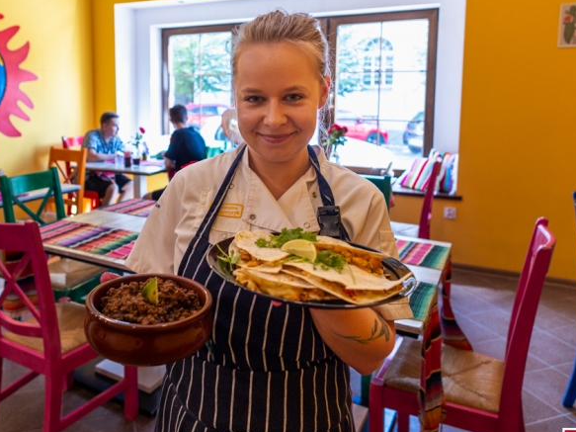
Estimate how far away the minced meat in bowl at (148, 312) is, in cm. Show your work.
Edges: (99, 311), (200, 297)
Physical size ≈ 17.6 cm
Size in pixels = sqrt((200 - 99)^2 + (311 - 297)^2) = 102 px
Focal length ≈ 490 px
Distance from the camera = focal length * physical size / size in pixels = 490 * 17.6 / 102 = 84.5 cm
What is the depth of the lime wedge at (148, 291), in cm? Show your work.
Edges: (153, 277), (156, 305)
Physical size ≈ 4.9 cm
Size in pixels = sqrt((156 - 153)^2 + (305 - 277)^2) = 28 px
Distance from the camera = focal length * physical size / size in pixels = 490 * 4.9 / 28 = 85.8 cm
